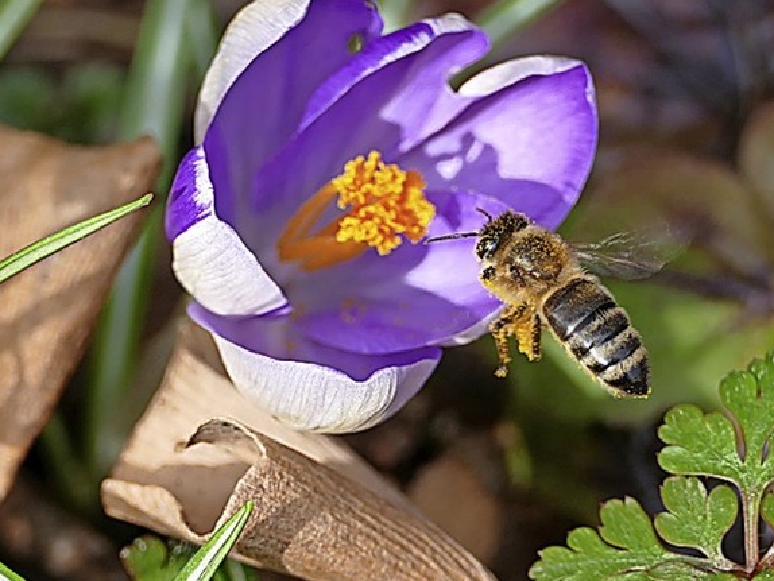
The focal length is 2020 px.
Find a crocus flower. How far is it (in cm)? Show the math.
Pixel: (360, 196)
Endpoints: (239, 386), (465, 22)
Size in pixels = √((465 − 239)² + (386 − 22)²) = 428 px
Actual size ≈ 2.6 cm
Depth = focal length × actual size ÷ size in pixels = 2020 × 2.6 ÷ 428 = 12.3 cm
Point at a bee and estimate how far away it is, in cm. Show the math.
Pixel: (561, 297)
Endpoints: (480, 229), (650, 388)
Size in pixels = √((650 − 480)² + (388 − 229)²) = 233 px
Actual size ≈ 1.3 cm
Depth = focal length × actual size ÷ size in pixels = 2020 × 1.3 ÷ 233 = 11.3 cm
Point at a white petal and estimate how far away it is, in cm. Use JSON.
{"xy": [320, 390], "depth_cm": 11.1}
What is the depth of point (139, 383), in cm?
13.6
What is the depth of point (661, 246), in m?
0.122
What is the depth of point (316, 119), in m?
0.120
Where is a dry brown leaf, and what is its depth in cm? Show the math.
Pixel: (278, 480)
Endpoints: (138, 426), (491, 577)
Size in pixels = √((491 − 138)² + (577 − 426)²) = 384 px
Actual size ≈ 2.2 cm
Depth = focal length × actual size ÷ size in pixels = 2020 × 2.2 ÷ 384 = 11.6 cm
